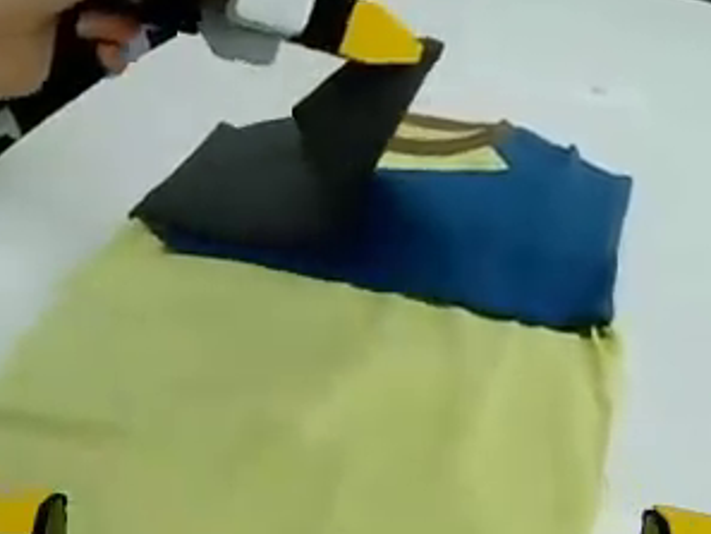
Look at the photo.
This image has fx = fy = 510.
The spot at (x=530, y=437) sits 8.1 in from the camera.
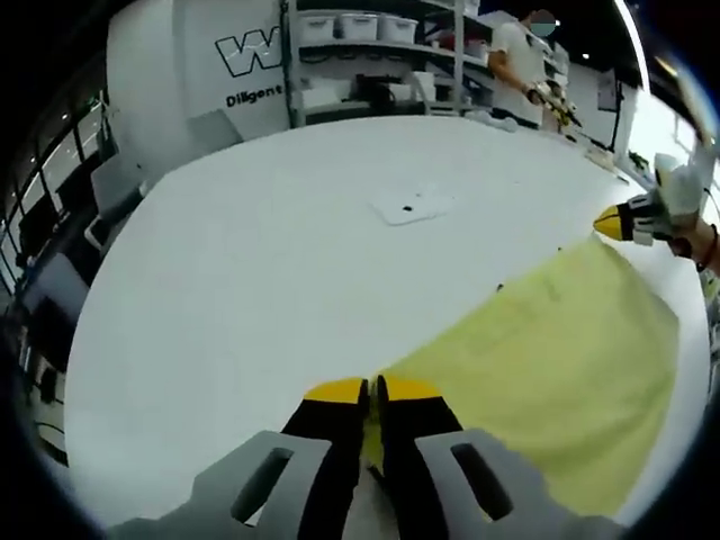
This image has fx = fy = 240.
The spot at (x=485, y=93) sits 86.7 in from the camera.
